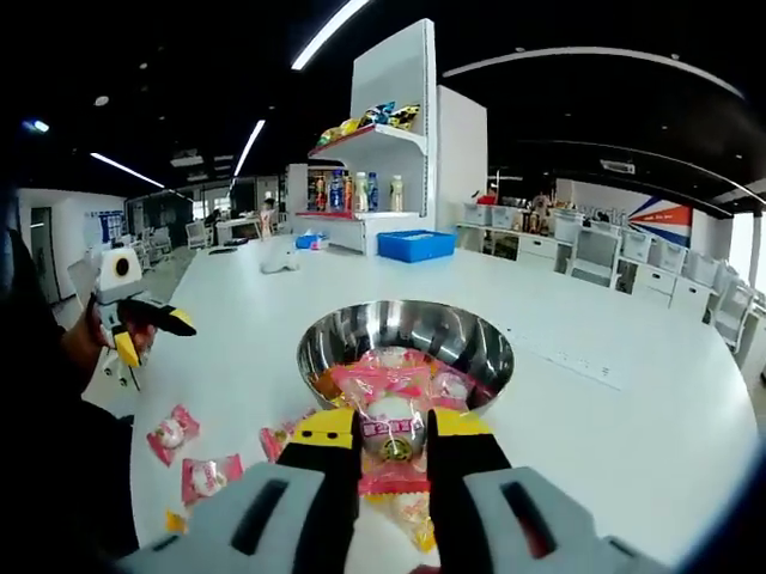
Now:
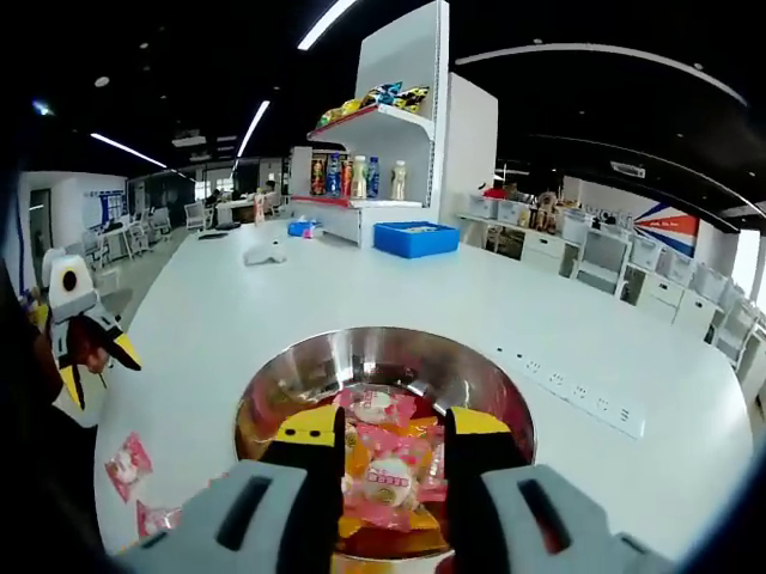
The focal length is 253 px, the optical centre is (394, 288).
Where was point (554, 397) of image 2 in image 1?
[538, 358]
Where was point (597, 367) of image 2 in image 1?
[580, 338]
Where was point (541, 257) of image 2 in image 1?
[536, 258]
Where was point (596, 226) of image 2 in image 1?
[587, 224]
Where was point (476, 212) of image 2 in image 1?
[472, 219]
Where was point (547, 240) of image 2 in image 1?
[540, 242]
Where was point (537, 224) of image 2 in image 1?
[531, 227]
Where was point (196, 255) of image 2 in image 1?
[211, 267]
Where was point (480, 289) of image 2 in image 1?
[474, 284]
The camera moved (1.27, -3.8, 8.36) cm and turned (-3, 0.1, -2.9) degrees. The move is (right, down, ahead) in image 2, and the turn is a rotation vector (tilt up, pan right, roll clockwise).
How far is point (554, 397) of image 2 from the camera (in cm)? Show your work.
Match in image 1: (538, 358)
Lens distortion: too large to triangulate
Estimated depth ≈ 25.7 cm
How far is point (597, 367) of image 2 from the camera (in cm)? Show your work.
Match in image 1: (580, 338)
Lens distortion: too large to triangulate
Estimated depth ≈ 30.2 cm
